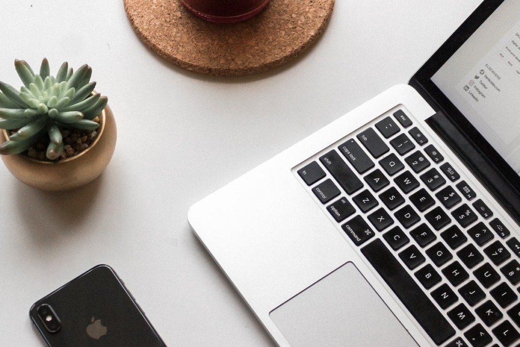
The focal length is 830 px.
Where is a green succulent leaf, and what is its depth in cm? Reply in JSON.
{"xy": [29, 130], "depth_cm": 59.9}
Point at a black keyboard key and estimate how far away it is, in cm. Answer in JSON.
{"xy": [341, 172], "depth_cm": 69.1}
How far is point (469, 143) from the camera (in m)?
0.705
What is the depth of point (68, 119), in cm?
60.5
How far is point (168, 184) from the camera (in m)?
0.701
